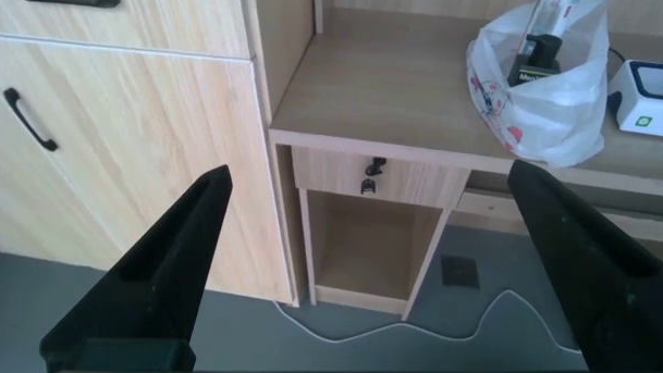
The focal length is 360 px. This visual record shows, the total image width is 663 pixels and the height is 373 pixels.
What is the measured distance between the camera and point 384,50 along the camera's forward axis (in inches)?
25.68

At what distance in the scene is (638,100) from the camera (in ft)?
1.618

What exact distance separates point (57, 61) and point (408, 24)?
596mm

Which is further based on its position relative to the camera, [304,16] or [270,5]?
[304,16]

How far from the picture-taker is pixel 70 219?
77.9 centimetres

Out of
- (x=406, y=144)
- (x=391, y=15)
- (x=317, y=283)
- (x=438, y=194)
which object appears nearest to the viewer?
(x=406, y=144)

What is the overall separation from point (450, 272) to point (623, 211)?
55.1 cm

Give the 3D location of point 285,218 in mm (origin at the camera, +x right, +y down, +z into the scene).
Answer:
(-87, 61, 678)

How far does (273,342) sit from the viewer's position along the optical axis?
915 mm

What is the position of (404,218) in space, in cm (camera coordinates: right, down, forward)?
(21.1, 9.3, 102.7)

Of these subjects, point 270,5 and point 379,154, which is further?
point 379,154

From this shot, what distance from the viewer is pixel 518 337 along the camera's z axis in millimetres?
930

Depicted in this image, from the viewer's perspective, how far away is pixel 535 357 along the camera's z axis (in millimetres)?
901

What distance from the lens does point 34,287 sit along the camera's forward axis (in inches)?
38.18

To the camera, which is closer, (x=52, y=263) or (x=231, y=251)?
(x=231, y=251)

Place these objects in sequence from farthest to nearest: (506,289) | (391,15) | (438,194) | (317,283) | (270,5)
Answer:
(506,289), (317,283), (391,15), (438,194), (270,5)

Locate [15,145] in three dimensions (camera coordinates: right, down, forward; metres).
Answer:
(-0.549, -0.072, 0.625)

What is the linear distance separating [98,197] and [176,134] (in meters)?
0.288

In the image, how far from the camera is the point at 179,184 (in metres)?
0.627

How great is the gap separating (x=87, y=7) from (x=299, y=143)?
0.299 m

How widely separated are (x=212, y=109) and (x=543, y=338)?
0.986 metres

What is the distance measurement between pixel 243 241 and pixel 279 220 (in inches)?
4.57

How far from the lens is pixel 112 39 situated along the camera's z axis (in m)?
0.447
